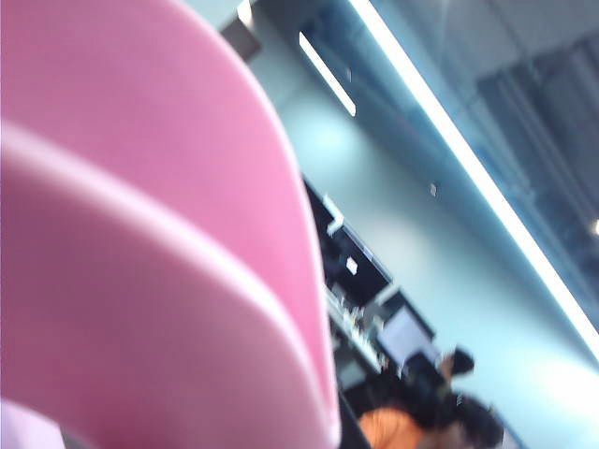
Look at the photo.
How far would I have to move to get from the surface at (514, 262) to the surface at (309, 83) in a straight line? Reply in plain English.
About 268 centimetres apart.
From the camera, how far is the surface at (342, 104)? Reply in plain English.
Roughly 440 centimetres from the viewpoint.
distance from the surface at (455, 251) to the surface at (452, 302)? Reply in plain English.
~48 centimetres
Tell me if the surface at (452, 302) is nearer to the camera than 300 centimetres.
no
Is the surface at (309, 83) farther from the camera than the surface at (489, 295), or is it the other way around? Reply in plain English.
Farther: the surface at (309, 83)
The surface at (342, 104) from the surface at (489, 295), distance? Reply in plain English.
Looks like 234 centimetres.
